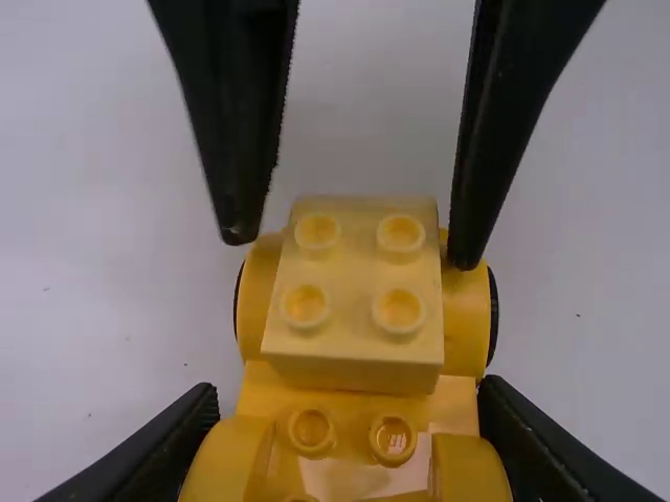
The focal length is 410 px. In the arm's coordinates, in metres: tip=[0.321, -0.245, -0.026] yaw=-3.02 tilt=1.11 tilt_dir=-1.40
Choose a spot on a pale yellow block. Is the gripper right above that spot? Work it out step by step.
Pale yellow block: pixel (351, 266)
Spot straight below the gripper: (346, 403)
Error right in the image: about 0.004 m
Error up in the image: about 0.017 m
Image right, in the arm's axes = (cos(yaw), sin(yaw)) = (cos(-3.02), sin(-3.02)) = (-0.993, -0.121)
Image up, in the arm's axes = (-sin(yaw), cos(yaw)) = (0.121, -0.993)
Move = error right * image right + error up * image up = 0.004 * (-0.993, -0.121) + 0.017 * (0.121, -0.993) = (-0.002, -0.017) m
Goal = tip + move = (0.321, -0.245) + (-0.002, -0.017) = (0.319, -0.262) m
Length of the move = sqrt((-0.002)^2 + (-0.017)^2) = 0.017 m
Lined up (within 0.02 m)? 0.017 < 0.02, so yes
